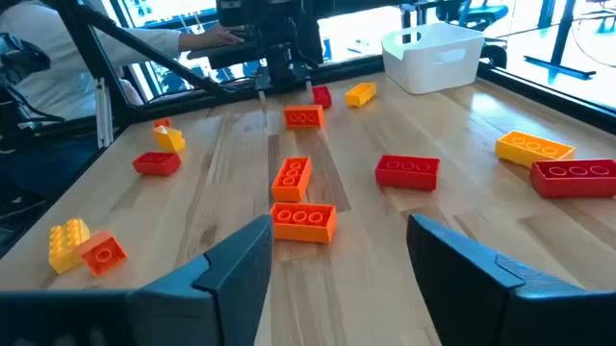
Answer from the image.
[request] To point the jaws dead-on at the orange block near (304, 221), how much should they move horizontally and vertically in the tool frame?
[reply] It's 20 millimetres to the left and 90 millimetres down in the gripper's frame.
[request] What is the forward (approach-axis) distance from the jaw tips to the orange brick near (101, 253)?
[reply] Roughly 162 millimetres.
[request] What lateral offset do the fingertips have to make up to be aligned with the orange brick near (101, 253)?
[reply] Maybe 221 millimetres to the left.
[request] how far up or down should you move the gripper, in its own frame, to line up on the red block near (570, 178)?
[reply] In the gripper's own frame, the vertical correction needed to align with the red block near (570, 178) is 46 millimetres down.
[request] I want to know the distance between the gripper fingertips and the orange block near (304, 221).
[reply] About 189 millimetres straight-line.
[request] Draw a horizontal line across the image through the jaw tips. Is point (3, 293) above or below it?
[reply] In the image, point (3, 293) is below the jaw tips.
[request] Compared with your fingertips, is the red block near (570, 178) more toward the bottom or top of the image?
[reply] The red block near (570, 178) is closer to the top edge than the fingertips.
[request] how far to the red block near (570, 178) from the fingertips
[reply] About 279 millimetres straight-line.
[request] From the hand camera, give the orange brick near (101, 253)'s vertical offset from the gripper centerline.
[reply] You need 125 millimetres down.
